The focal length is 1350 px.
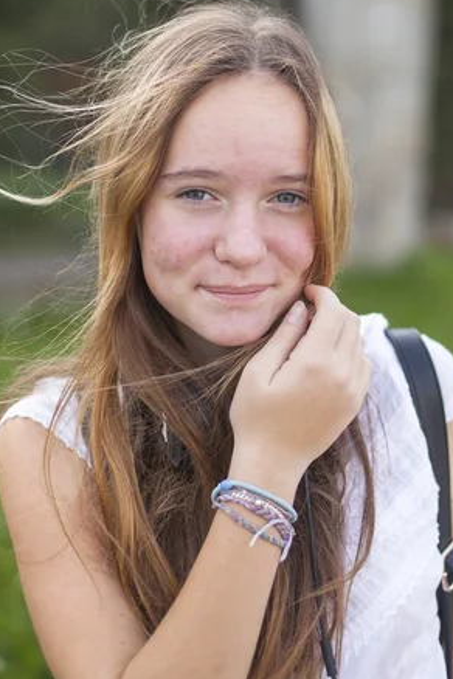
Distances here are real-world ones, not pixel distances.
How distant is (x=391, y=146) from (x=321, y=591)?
7.94 m

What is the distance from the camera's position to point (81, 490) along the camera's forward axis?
6.10 feet

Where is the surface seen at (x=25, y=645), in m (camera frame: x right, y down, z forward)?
(-0.58, 0.89, 3.91)

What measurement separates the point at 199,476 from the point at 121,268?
1.04 ft

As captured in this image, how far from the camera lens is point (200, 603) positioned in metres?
1.68

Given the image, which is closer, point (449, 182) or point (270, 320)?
point (270, 320)

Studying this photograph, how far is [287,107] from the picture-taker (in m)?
1.86

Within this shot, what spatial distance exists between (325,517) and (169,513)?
22 centimetres

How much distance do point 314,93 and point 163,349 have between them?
0.42m

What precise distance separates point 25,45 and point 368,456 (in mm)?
7141

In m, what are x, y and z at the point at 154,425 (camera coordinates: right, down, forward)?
(-0.10, 0.12, 1.96)

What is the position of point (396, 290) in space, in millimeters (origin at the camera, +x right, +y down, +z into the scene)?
(1136, -327, 9077)

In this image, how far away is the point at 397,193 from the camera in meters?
9.65

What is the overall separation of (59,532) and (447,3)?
478 inches

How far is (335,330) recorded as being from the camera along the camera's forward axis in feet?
5.96

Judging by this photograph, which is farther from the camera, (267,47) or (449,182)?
(449,182)

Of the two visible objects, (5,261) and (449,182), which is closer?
(5,261)

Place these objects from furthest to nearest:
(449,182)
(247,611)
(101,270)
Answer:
(449,182) → (101,270) → (247,611)

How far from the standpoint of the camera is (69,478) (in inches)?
73.4

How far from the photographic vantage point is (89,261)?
2.19 m

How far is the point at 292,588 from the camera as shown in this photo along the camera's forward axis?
6.24 feet

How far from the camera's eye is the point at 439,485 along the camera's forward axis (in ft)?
6.54

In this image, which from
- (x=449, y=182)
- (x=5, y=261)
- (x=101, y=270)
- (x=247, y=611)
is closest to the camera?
(x=247, y=611)
